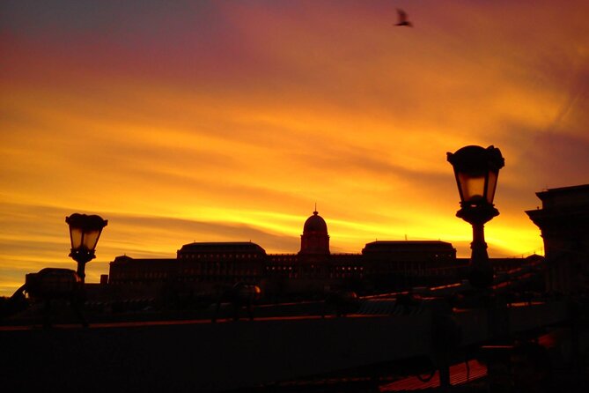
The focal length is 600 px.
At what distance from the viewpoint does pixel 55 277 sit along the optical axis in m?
7.87

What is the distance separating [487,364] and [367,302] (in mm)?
25836

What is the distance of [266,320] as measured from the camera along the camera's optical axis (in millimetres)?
10750

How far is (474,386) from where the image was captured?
18.4 feet

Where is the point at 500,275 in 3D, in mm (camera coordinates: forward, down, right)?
(20359, 2693, 7040)

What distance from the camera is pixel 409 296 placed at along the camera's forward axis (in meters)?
16.4

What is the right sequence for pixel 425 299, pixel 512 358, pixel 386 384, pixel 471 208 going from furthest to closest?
pixel 425 299, pixel 386 384, pixel 471 208, pixel 512 358

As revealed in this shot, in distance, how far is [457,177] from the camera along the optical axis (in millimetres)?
9094

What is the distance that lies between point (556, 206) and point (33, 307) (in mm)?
71552

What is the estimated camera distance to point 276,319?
11328 mm

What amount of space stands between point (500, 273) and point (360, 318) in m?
10.9

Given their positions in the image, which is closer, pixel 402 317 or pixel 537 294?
pixel 402 317

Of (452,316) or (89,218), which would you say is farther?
(89,218)

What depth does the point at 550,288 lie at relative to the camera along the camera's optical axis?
7238cm

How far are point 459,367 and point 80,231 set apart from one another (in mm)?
10222

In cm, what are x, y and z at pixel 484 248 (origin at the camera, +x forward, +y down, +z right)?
(870, 75, 278)

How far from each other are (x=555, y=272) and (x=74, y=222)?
6860 cm

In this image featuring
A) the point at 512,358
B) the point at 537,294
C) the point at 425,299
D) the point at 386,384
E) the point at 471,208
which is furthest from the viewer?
the point at 537,294

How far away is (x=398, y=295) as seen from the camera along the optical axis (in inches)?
681

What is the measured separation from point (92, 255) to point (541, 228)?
7169 cm

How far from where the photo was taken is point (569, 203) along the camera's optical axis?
256 feet

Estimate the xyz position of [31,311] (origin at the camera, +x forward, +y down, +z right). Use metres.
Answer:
(18.23, 3.52, -8.06)

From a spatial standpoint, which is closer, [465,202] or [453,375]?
[465,202]
